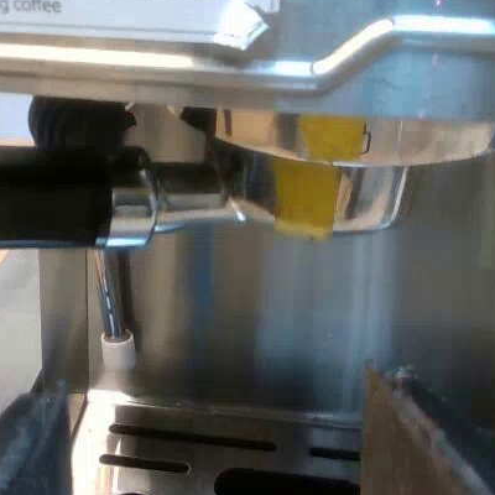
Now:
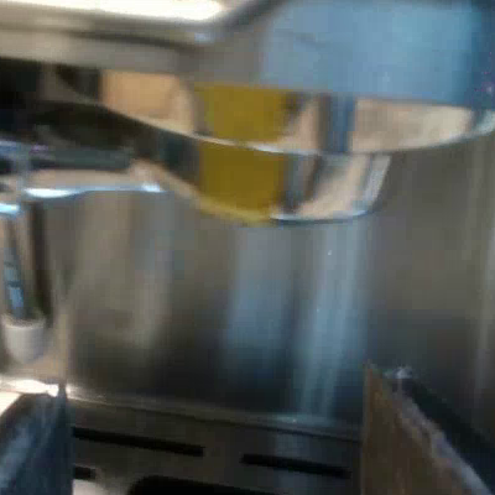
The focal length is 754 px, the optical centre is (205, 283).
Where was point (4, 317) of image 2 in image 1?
[102, 336]
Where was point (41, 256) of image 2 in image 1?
[132, 283]
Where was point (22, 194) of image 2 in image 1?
[147, 222]
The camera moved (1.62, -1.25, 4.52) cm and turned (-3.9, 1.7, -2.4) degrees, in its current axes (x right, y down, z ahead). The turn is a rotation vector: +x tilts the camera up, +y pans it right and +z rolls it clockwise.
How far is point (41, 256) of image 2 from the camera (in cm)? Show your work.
Match in image 1: (132, 283)
Lens distortion: small
Without the rotation = (132, 283) rotated by (3.9, -1.7, 2.4) degrees = (110, 228)
Disparity in x = 110 − 41 = 69 px
Pixels from centre = 110 − 205 = -95 px
Depth = (focal length × move right − pixels from centre × move ahead) / disparity = (754 × 1.62 − (-95) × 4.52) / 69 = (1221.48 − (-429.4)) / 69 = 1650.88 / 69 = 23.9 cm
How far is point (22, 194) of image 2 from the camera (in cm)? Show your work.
Match in image 1: (147, 222)
Lens distortion: small
Without the rotation = (147, 222) rotated by (3.9, -1.7, 2.4) degrees = (128, 167)
Disparity in x = 128 − 22 = 106 px
Pixels from centre = 128 − 205 = -77 px
Depth = (focal length × move right − pixels from centre × move ahead) / disparity = (754 × 1.62 − (-77) × 4.52) / 106 = (1221.48 − (-348.04)) / 106 = 1569.52 / 106 = 14.8 cm
